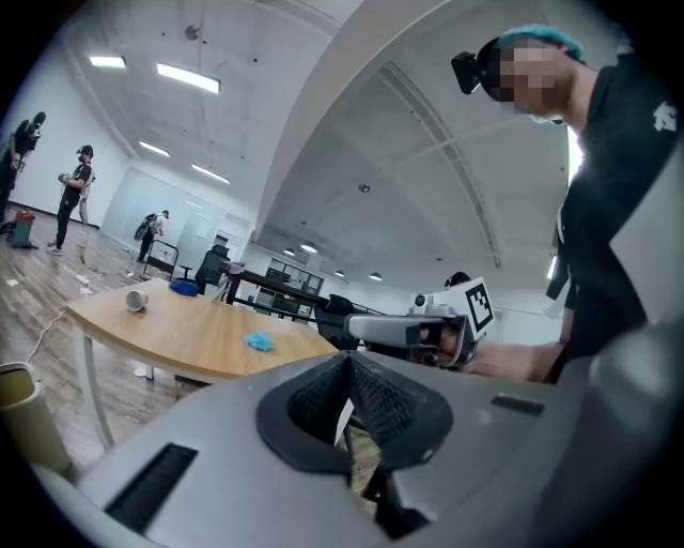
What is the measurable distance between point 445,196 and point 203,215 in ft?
22.345

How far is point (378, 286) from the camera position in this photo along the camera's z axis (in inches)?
256.60

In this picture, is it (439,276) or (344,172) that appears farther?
(439,276)

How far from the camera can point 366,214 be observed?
14.074ft

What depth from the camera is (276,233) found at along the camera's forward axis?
22.227ft

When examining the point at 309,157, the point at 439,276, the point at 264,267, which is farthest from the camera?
the point at 264,267

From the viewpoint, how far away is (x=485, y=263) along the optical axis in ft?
13.860

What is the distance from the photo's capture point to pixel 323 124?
2.152 metres

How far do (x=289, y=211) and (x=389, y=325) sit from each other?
5994 mm

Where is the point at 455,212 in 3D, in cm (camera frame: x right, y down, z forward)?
(240.1, -132.6, 300.8)

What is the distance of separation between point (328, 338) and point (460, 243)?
448.7 cm

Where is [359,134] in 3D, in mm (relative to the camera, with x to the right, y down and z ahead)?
(229, -2299, 2183)

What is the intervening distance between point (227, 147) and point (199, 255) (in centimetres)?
338.6

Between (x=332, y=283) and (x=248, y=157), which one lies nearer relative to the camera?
(x=248, y=157)

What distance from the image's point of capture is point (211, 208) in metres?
4.265

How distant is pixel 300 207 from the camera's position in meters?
4.864

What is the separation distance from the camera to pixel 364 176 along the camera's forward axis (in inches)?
120.55

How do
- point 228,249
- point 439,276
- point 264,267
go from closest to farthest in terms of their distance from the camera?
point 228,249 → point 439,276 → point 264,267

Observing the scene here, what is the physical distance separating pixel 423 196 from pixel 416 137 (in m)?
1.305

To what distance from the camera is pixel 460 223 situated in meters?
3.237

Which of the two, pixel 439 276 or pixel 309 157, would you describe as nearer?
pixel 309 157

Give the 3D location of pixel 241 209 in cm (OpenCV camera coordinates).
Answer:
(-370.2, -226.1, 490.9)

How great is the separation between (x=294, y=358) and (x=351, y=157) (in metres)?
3.333
